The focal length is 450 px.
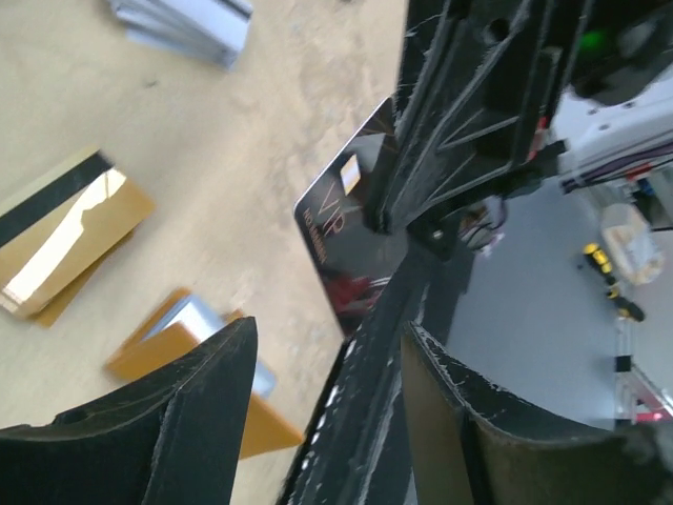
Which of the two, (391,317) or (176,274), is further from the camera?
(391,317)

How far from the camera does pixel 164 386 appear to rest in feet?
0.29

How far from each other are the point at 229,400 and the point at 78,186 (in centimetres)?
22.3

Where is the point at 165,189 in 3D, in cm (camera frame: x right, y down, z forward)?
(-12.7, -4.7, 34.1)

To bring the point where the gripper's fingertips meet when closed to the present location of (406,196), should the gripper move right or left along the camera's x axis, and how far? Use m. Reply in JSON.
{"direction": "right", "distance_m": 0.029}

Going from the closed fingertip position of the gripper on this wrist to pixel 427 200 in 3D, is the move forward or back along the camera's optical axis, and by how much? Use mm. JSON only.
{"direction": "forward", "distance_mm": 34}

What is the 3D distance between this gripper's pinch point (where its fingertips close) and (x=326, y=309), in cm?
25.7

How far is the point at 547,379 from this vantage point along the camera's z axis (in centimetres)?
59.3

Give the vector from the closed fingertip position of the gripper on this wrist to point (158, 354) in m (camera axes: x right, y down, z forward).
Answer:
(-0.100, 0.033, 0.116)

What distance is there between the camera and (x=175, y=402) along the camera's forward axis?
81 millimetres

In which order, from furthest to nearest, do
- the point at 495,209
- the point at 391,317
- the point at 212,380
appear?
the point at 495,209 → the point at 391,317 → the point at 212,380

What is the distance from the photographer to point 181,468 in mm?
77

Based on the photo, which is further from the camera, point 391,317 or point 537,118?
point 391,317

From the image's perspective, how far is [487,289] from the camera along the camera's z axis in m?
0.56

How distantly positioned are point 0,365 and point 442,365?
0.26 m

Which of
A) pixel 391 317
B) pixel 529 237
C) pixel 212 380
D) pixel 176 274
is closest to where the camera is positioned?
pixel 212 380

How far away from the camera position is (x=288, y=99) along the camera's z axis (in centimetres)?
44.4

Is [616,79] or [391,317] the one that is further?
[391,317]

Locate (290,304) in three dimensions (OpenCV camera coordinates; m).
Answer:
(-0.038, 0.044, 0.383)

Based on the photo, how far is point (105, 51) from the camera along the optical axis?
1.115 feet

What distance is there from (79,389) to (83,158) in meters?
0.14

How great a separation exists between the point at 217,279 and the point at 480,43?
0.837 ft

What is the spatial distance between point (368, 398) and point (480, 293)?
224mm

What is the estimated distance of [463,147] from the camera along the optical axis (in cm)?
19.0

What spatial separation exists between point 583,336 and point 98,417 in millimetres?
763

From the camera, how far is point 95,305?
11.45 inches

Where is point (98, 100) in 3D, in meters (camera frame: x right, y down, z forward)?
(-0.170, -0.108, 0.327)
